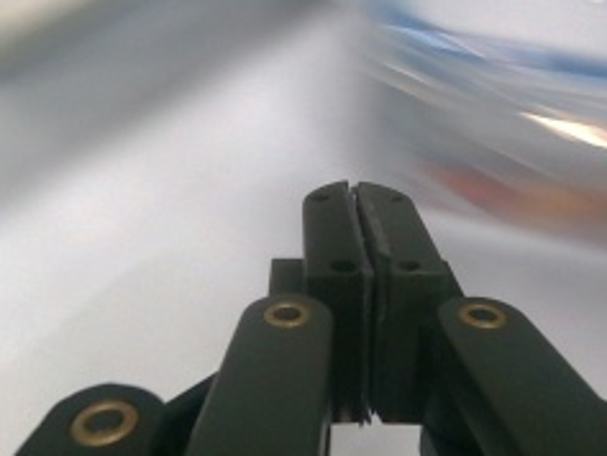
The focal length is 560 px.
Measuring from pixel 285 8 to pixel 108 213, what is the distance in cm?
8.8

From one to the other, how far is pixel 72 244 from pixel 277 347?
96mm

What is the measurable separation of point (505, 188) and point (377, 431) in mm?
77

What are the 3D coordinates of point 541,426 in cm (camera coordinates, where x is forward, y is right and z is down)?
(5.6, 2.4, 2.0)

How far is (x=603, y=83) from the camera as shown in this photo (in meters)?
0.17

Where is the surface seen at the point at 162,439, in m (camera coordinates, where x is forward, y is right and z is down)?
(0.060, -0.015, 0.023)

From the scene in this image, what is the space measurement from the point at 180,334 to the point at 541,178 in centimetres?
10.9

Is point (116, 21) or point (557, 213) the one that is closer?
point (557, 213)

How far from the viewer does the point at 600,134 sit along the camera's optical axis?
0.17m

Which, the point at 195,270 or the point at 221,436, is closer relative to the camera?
the point at 221,436

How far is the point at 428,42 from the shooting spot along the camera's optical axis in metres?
0.18

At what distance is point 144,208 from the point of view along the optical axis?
0.499 ft

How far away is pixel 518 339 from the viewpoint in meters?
0.07

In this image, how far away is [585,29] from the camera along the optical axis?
0.601ft

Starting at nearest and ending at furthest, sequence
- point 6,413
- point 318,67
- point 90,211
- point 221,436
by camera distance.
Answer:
point 221,436
point 6,413
point 90,211
point 318,67

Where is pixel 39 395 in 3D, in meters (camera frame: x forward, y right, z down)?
(0.131, -0.062, 0.040)

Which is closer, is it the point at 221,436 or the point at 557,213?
the point at 221,436

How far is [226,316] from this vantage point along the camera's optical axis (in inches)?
5.51

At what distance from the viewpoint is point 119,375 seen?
0.439 ft

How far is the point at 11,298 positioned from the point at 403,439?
0.10 metres

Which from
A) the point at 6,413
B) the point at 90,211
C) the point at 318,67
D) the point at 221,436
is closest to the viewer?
the point at 221,436

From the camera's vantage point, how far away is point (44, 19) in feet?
0.57

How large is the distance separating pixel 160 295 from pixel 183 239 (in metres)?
0.02
